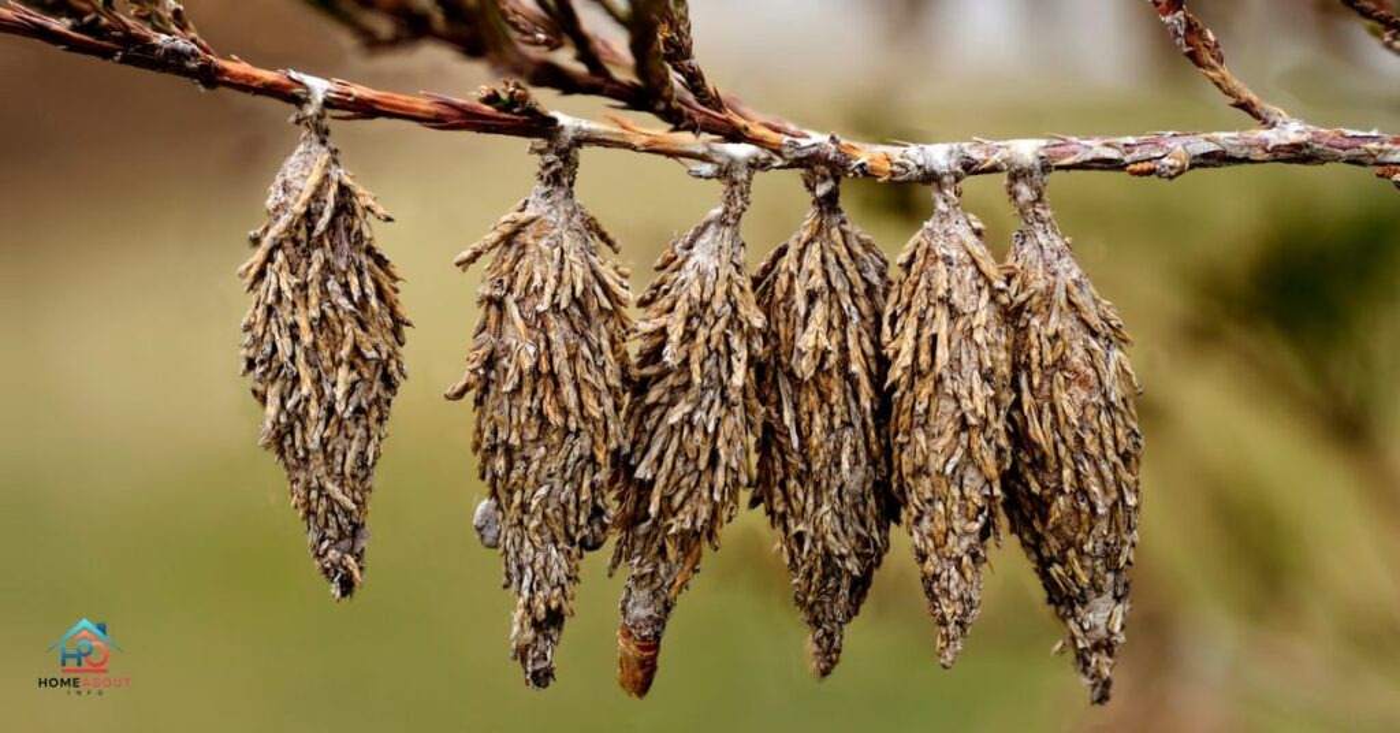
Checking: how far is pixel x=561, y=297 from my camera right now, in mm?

Depth: 115 mm.

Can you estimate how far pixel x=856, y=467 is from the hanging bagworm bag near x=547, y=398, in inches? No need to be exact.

Approximately 1 in.

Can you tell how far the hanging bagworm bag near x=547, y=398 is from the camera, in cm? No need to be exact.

11 cm, roughly.

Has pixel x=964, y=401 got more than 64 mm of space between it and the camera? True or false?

True.

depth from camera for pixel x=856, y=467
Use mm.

That's 124 mm.

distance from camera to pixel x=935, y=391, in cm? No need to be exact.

Maybe 12 cm.

